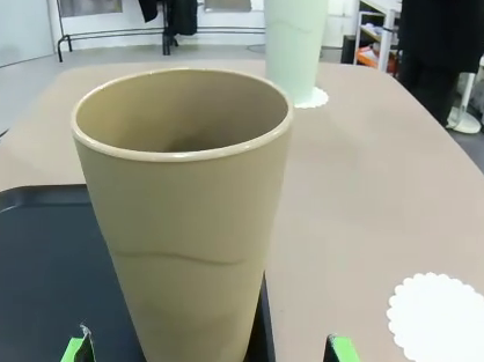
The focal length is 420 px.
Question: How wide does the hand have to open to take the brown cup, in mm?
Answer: 69 mm

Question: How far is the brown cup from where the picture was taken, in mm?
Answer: 201 mm

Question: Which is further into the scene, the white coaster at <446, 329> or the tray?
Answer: the tray

